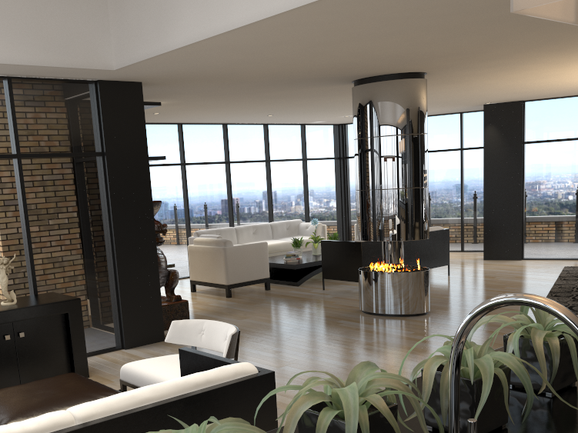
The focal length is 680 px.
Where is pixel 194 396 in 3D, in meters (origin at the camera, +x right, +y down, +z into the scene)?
(-0.43, 0.81, 2.97)

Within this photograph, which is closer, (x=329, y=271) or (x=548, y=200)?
(x=329, y=271)

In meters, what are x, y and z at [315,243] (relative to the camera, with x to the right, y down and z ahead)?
(0.46, 0.47, 11.72)

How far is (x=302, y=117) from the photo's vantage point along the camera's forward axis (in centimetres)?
1260

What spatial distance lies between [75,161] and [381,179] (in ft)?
11.0

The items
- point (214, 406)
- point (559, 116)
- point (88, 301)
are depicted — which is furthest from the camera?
point (559, 116)

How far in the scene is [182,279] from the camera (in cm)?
1210

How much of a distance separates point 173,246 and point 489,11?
8169 mm

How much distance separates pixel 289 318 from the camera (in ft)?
26.9

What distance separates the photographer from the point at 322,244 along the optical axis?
10.1m

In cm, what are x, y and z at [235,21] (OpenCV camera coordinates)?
(-38, -135, 498)

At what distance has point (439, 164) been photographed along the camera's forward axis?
14024 millimetres

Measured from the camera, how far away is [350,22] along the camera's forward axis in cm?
506

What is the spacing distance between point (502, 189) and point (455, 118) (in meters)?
2.21

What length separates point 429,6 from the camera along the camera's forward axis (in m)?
4.74

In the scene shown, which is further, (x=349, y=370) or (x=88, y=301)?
(x=88, y=301)

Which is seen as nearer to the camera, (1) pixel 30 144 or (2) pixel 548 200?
(1) pixel 30 144

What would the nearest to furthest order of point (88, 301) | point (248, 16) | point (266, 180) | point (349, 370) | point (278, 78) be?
point (248, 16) < point (349, 370) < point (88, 301) < point (278, 78) < point (266, 180)

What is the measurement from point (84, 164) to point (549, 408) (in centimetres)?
589

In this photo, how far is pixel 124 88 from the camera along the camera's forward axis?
23.1 feet

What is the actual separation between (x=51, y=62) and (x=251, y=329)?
3.49 meters

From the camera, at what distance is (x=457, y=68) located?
7.67m

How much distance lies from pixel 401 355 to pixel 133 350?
2776 mm
